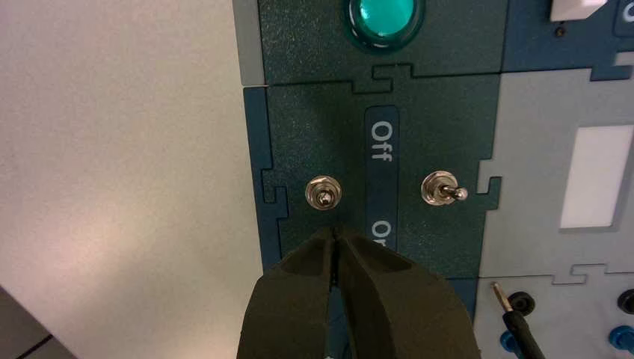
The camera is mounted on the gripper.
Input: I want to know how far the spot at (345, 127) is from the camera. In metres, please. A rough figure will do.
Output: Depth: 0.14m.
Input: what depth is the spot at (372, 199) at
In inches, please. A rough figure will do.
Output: Looks like 6in.
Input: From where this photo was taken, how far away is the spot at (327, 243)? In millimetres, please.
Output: 113mm or so.
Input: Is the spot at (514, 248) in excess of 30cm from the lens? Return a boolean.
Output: False
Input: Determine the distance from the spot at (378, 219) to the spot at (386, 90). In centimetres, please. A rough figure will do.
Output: Somewhere around 6cm.
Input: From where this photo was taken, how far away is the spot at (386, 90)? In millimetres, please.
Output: Estimated at 135mm.
